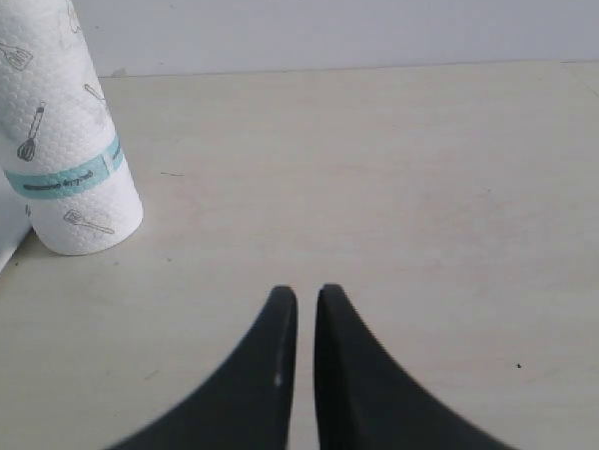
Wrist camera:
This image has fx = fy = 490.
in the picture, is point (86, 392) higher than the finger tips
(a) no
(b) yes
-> a
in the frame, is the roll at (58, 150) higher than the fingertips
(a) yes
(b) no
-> a
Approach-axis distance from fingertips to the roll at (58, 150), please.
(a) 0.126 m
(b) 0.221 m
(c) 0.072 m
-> b
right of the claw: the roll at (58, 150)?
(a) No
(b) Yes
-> a
